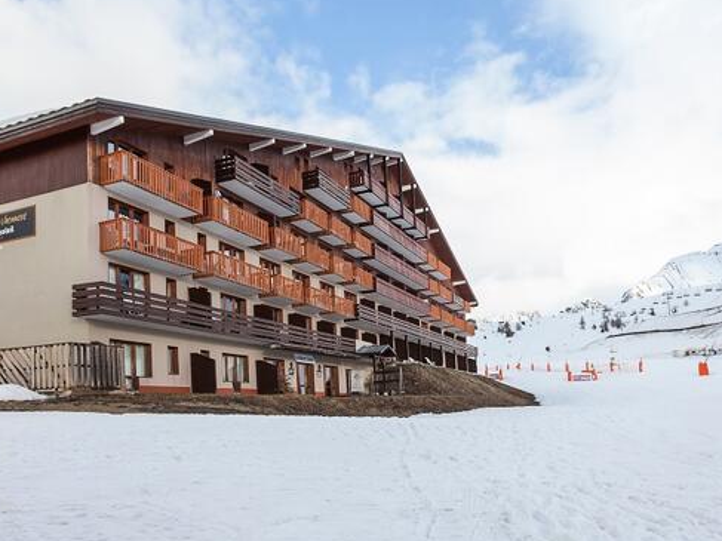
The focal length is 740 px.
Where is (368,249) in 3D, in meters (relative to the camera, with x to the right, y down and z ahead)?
(0.48, -1.27, 45.37)

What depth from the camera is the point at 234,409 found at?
20.9 meters

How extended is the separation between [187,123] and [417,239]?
32.4 metres

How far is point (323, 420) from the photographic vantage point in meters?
19.5

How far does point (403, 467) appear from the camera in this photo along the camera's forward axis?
11932mm

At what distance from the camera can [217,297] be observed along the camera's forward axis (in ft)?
102

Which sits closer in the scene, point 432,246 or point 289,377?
point 289,377

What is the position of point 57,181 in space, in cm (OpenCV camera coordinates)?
(-998, -293, 2490)

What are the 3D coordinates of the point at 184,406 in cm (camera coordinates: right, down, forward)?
(-462, 359, 1967)

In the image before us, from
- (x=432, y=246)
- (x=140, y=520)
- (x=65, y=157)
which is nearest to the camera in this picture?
(x=140, y=520)

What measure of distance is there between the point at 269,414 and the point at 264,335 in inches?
440

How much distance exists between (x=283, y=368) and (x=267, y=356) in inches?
48.0

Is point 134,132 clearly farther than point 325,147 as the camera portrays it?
No

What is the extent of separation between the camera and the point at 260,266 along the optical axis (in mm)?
35272

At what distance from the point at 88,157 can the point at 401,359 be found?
29.0m

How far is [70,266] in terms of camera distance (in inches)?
945

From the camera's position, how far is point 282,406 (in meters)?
23.3

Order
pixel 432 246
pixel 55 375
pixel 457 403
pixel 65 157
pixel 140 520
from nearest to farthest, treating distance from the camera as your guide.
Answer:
pixel 140 520, pixel 55 375, pixel 65 157, pixel 457 403, pixel 432 246

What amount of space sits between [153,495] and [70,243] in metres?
17.5

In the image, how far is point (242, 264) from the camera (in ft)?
103

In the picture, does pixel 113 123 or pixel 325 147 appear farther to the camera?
pixel 325 147

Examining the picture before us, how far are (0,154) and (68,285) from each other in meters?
6.25

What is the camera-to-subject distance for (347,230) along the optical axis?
140 ft
